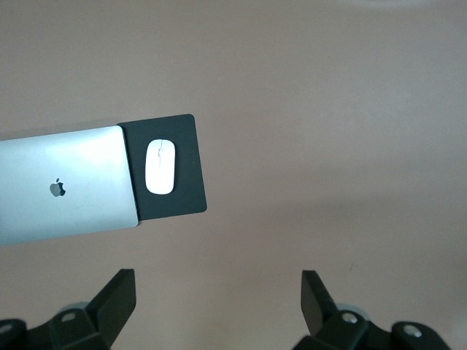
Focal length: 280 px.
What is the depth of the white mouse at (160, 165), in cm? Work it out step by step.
True span ≈ 11.2 cm
Opposite edges: (160, 139), (160, 194)
Span in the image = 194 - 139 = 55 px
Distance = focal length × true span / span in the image = 280 × 11.2 / 55 = 57.0 cm
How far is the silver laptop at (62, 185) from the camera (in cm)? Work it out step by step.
True span ≈ 20.8 cm
Opposite edges: (55, 134), (69, 235)
Span in the image = √((69 - 55)² + (235 - 134)²) = 102 px
Distance = focal length × true span / span in the image = 280 × 20.8 / 102 = 57.1 cm
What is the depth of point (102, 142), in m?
0.568
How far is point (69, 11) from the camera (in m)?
0.551
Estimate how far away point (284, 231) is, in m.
0.621
